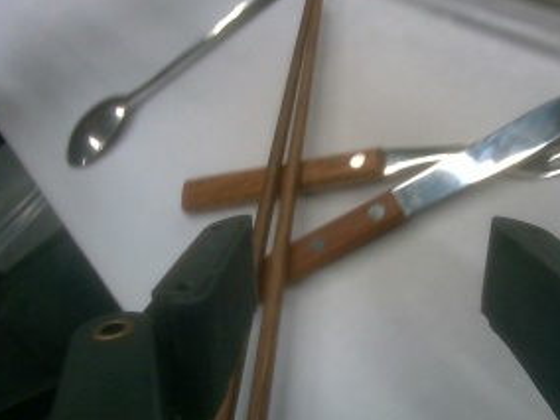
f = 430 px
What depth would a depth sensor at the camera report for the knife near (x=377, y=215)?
16.6 cm
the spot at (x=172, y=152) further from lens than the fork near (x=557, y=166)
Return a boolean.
True
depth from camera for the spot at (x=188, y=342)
7.0 cm
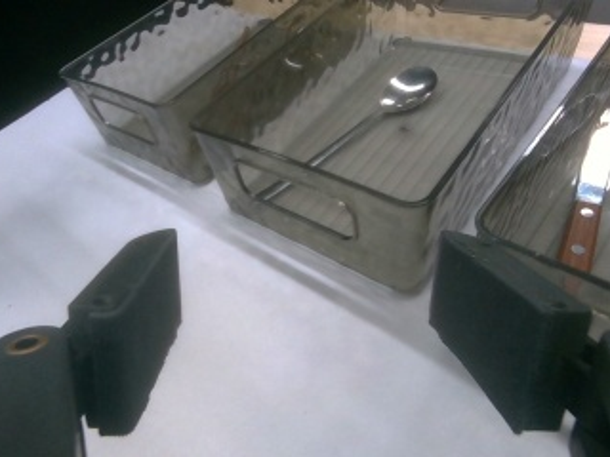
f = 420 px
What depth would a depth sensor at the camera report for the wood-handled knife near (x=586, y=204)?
24.8 cm
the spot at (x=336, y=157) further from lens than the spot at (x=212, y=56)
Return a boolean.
False
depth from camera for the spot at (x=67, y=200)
34.4 cm
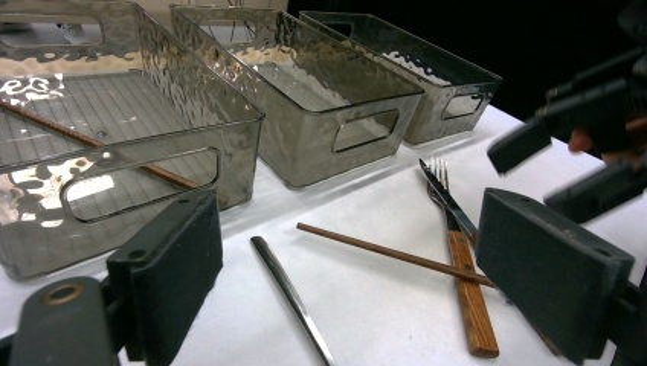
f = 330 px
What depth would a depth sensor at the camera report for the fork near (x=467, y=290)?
22.7 cm
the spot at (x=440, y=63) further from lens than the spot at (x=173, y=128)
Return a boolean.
True
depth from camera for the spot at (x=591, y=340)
6.4 cm
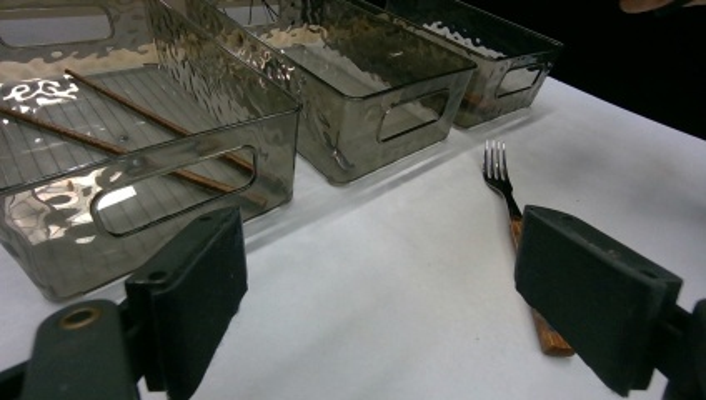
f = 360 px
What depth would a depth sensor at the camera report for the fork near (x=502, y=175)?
32.5 cm
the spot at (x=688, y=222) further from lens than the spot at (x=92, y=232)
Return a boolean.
True
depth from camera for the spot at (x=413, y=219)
27.1 cm
